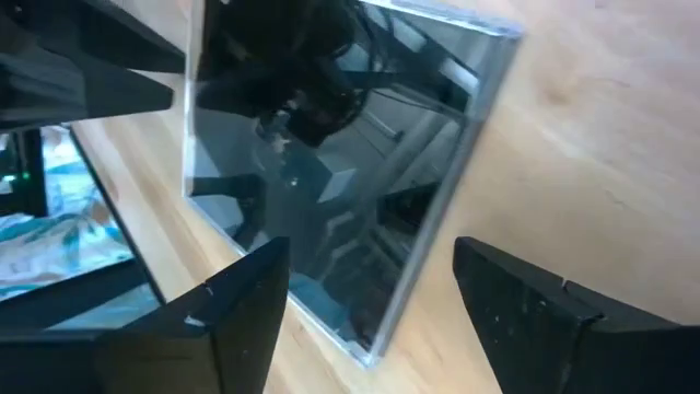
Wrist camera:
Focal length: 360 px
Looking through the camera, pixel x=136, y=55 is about 7.0 inches away.
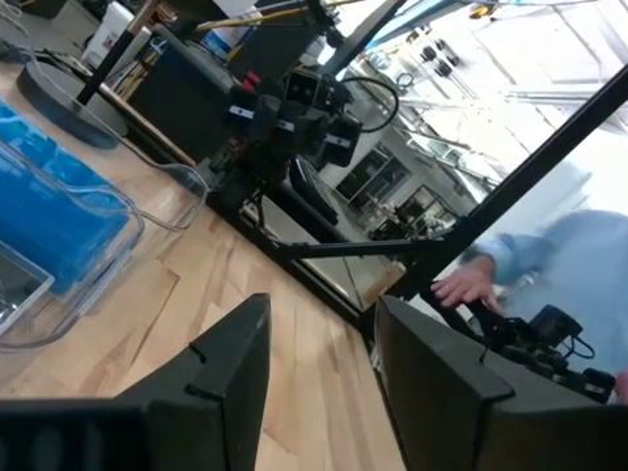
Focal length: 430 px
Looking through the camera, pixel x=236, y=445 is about 2.6 inches away.
